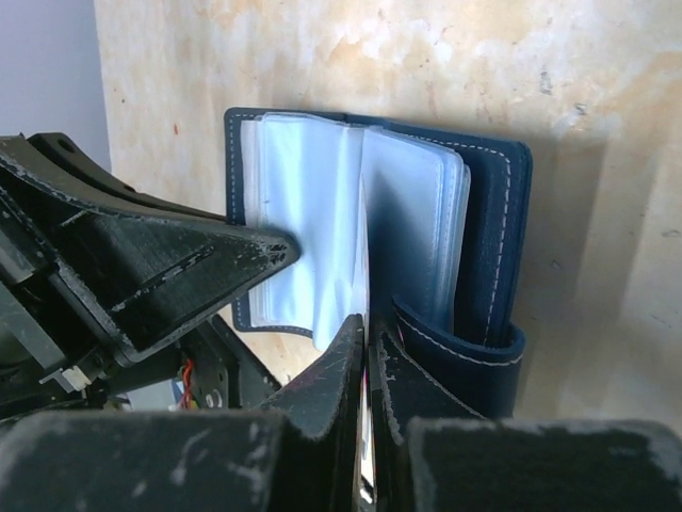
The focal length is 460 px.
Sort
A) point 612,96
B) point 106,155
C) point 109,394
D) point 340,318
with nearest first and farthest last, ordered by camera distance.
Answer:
1. point 612,96
2. point 340,318
3. point 109,394
4. point 106,155

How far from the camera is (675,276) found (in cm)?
9.4

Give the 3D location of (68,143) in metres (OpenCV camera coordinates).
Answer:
(-0.122, -0.051, 0.218)

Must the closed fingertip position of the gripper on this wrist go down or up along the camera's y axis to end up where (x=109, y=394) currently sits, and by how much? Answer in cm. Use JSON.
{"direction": "down", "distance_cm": 7.7}

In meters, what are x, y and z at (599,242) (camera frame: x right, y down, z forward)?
(0.063, -0.003, 0.106)

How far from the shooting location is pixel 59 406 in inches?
12.03

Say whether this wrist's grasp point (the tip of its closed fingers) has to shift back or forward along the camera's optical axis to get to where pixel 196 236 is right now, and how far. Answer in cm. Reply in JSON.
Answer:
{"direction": "forward", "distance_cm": 4.5}

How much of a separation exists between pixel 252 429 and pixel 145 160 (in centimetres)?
43.7

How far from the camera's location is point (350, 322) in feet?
0.43

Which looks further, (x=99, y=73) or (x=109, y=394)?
(x=99, y=73)

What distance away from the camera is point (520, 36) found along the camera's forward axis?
0.12 meters

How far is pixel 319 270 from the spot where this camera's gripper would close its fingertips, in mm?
54

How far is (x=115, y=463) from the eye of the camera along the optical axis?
1.28 inches

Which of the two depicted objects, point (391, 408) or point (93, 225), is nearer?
point (391, 408)

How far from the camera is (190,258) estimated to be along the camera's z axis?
0.20 metres

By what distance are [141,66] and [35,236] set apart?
25.8cm

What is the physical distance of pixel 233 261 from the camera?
198mm

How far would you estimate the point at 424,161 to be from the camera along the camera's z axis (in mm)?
120

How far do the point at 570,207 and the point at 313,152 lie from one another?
0.336ft

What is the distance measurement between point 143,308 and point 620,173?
182 mm

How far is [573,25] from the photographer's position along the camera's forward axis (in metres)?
0.10

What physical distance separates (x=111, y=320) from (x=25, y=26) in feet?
1.53

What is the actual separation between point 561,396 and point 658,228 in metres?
0.05

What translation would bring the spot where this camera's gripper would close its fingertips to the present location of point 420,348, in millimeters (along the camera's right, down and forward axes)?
(12, 2, -31)

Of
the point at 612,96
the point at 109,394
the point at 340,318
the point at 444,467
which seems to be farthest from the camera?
the point at 109,394

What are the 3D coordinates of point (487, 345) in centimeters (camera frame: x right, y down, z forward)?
(3.8, 2.3, 11.6)
